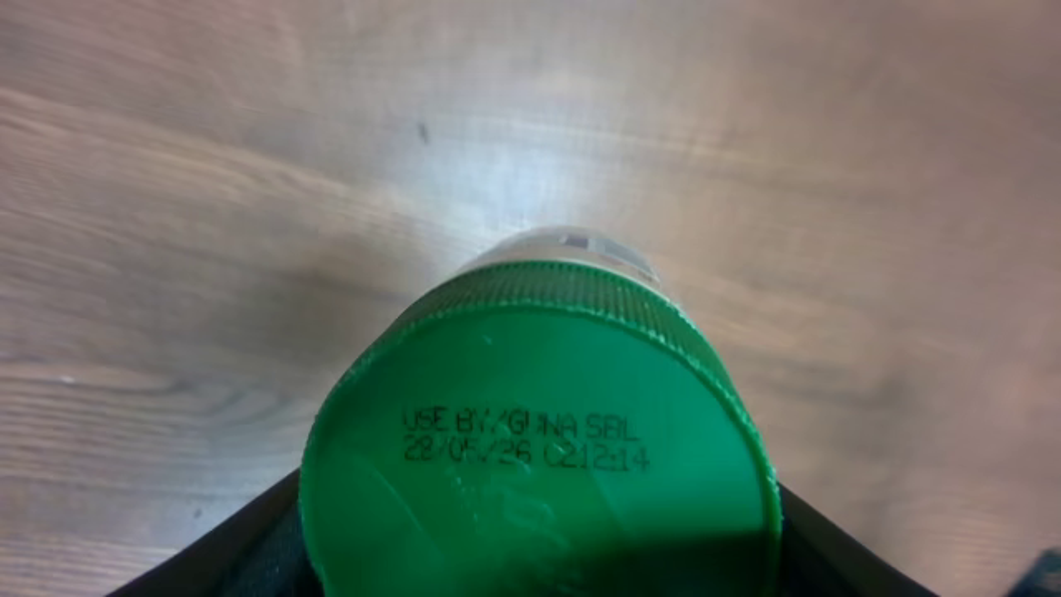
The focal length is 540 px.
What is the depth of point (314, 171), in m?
0.373
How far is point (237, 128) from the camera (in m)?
0.358
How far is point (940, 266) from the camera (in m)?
0.534
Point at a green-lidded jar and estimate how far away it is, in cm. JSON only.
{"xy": [536, 463], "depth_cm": 7.0}
